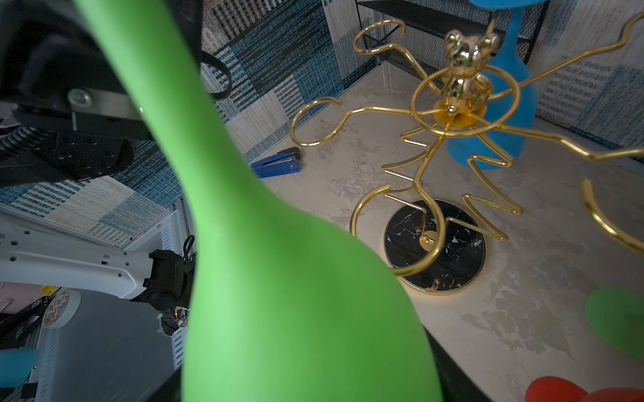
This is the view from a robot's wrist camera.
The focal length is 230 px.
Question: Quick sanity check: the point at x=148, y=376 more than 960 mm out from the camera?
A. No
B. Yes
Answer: A

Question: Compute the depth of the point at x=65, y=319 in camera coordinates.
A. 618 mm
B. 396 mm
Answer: A

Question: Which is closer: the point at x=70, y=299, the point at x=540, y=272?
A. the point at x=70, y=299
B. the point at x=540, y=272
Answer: B

